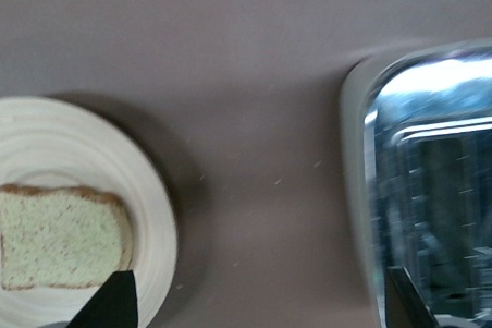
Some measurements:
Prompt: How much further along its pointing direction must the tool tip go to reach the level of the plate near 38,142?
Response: 0.291 metres

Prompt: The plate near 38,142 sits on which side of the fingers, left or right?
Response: left

